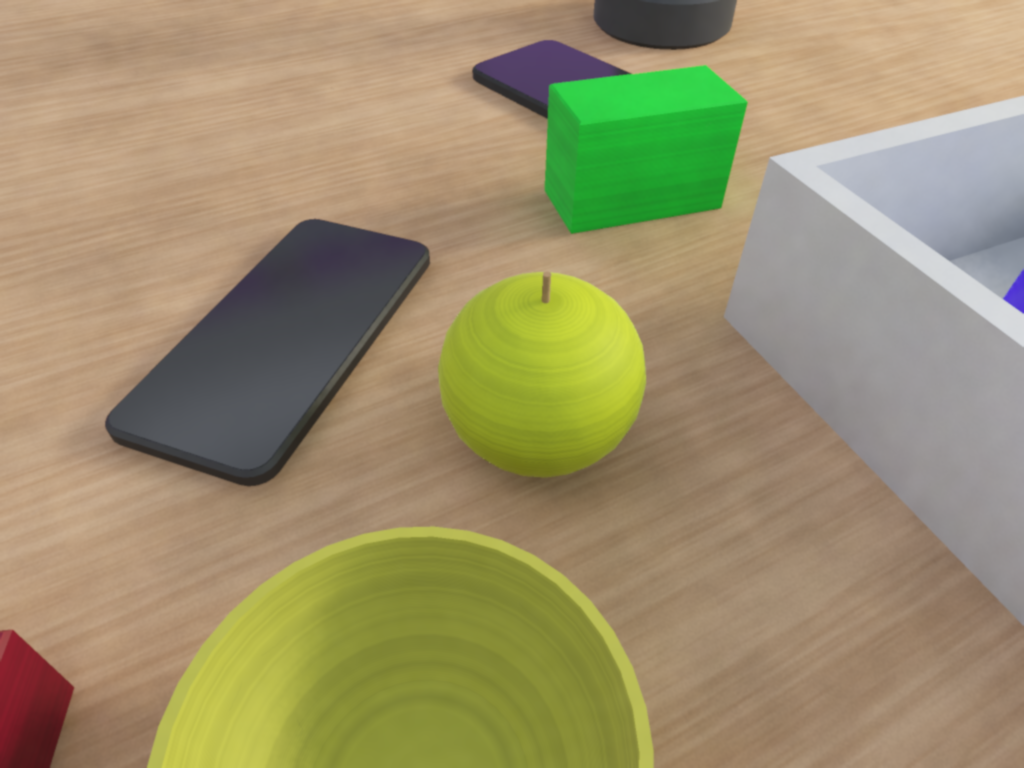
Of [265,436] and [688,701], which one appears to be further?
[265,436]

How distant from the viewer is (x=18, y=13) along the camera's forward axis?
0.547 meters

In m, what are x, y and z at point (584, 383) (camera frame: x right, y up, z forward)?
(0.021, 0.000, 0.214)

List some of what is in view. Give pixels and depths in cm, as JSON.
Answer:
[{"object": "block", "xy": [640, 146], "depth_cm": 33.2}]

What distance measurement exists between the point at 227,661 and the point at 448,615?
57mm

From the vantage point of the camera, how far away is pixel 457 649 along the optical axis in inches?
7.92

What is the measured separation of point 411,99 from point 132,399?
0.273 meters

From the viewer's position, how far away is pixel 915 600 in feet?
0.736

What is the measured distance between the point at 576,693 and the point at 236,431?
149mm

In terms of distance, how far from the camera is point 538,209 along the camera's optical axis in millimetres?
371

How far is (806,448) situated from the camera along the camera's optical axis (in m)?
0.265

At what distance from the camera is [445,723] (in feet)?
0.636

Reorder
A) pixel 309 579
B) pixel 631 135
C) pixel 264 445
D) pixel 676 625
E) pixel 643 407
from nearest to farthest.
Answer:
pixel 309 579 < pixel 676 625 < pixel 264 445 < pixel 643 407 < pixel 631 135

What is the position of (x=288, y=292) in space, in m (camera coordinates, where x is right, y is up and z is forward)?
(-0.095, 0.039, 0.311)

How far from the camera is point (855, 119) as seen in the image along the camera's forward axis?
443 millimetres

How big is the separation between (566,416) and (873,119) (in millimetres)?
349

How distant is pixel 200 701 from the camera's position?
16.5 centimetres

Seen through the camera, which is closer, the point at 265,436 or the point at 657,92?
the point at 265,436
